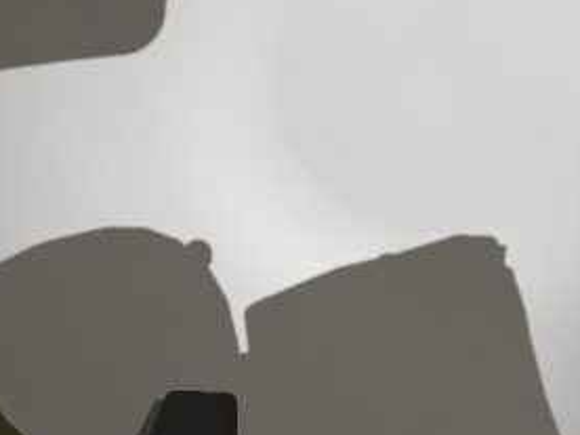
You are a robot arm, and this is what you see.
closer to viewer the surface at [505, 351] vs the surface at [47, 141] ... The surface at [47, 141]
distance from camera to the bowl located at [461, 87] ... 14cm
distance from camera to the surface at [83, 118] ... 14cm
